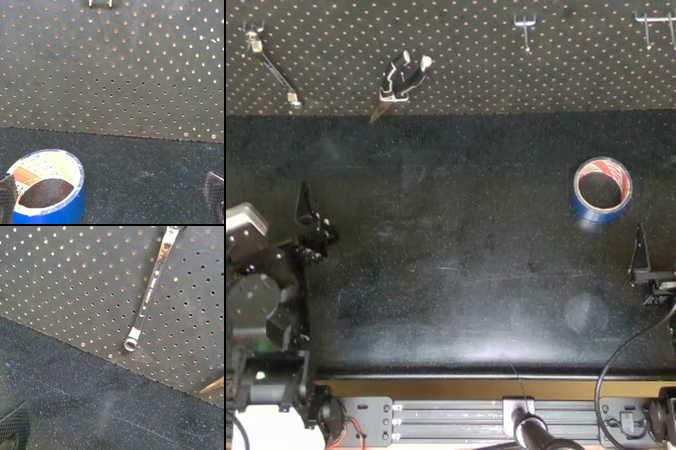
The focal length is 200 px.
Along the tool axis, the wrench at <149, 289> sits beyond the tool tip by 19.8 cm.
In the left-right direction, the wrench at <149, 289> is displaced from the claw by 2.1 cm to the right.
